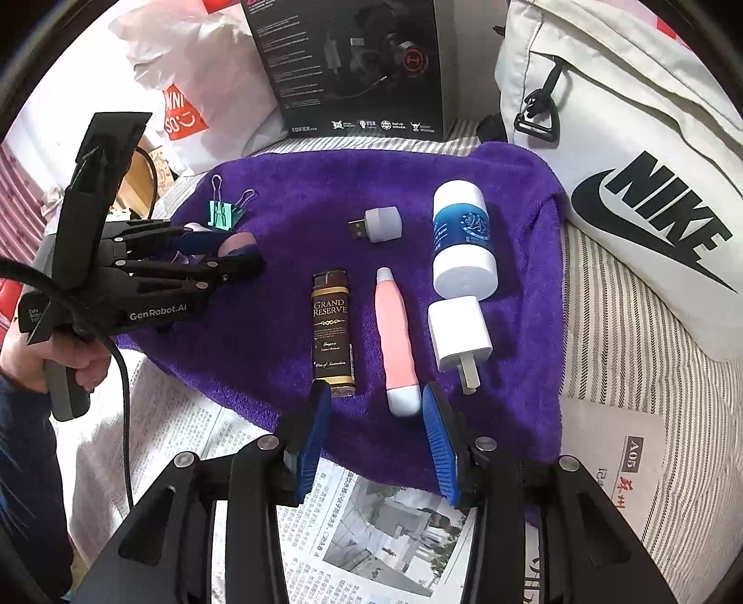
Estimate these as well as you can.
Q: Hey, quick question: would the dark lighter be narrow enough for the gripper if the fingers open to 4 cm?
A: yes
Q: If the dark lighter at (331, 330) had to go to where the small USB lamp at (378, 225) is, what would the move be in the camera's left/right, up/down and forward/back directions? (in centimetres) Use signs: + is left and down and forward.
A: (-2.6, -6.7, +2.4)
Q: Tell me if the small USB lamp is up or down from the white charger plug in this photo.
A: up
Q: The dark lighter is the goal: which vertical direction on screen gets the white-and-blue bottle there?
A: down
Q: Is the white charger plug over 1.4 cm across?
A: yes
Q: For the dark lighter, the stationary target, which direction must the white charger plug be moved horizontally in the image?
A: left
